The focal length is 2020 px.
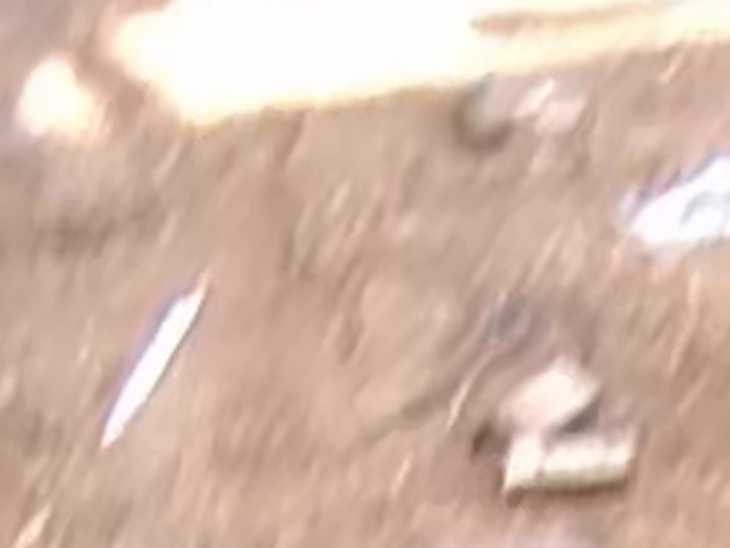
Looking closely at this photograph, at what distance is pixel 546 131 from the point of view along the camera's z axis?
6.240 ft

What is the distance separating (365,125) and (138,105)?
10.01 inches

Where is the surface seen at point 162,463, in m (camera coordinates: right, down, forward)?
(-0.167, 0.156, 1.657)

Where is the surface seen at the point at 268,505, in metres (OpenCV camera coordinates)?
(-0.080, 0.192, 1.676)

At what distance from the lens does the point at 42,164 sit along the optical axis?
1.886 meters

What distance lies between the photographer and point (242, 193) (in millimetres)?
1853

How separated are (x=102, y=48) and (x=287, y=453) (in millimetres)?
534

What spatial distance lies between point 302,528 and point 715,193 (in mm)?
492

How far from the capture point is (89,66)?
199.7 cm

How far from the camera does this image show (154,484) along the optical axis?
1647 millimetres

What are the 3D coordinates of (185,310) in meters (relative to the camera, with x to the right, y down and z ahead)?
(-0.155, 0.031, 1.741)

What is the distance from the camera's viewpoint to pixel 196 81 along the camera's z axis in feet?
6.649

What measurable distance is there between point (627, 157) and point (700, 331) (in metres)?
0.223

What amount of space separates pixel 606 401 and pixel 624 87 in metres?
0.377

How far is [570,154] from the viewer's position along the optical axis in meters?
1.885

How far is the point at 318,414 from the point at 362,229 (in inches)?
7.22

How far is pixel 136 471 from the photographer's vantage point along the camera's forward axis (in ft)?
5.400

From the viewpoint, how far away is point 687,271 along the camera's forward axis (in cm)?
179.5
